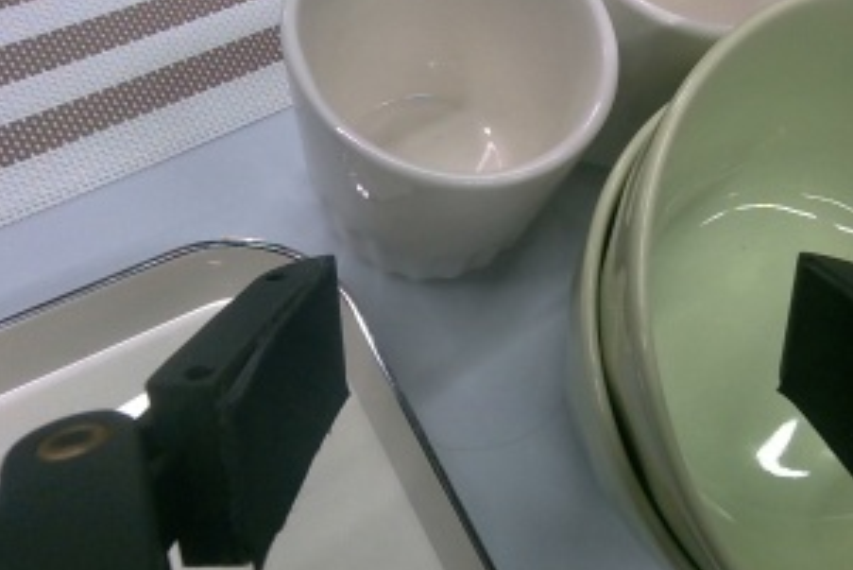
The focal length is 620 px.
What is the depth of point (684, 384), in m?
0.142
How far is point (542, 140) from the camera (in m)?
0.152
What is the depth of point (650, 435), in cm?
8.6
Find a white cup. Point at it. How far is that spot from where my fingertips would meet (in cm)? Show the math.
Where the fingertips would meet: pixel (558, 292), depth ≈ 11.4 cm
White cup: pixel (452, 46), depth ≈ 15.6 cm
Forward = object depth - fingertip depth = 15.6 - 11.4 = 4.2 cm
Right of the fingertips ≈ -2.3 cm
Down from the fingertips ≈ -6.0 cm
Distance = √(forward² + right² + down²) = √(4.2² + (-2.3)² + (-6.0)²) = 7.7 cm
